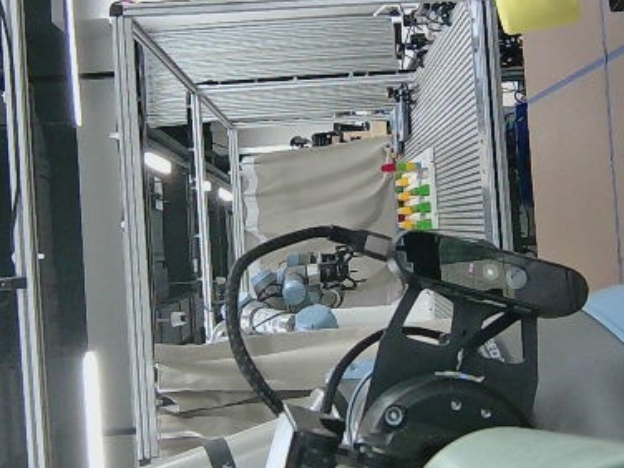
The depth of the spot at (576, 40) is 43 in.
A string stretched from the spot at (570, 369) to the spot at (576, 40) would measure 32 in.
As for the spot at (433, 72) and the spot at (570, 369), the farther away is the spot at (433, 72).
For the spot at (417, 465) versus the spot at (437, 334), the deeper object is the spot at (437, 334).
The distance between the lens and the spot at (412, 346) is 13 in.
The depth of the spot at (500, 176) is 80 in.
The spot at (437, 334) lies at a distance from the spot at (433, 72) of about 95 in.
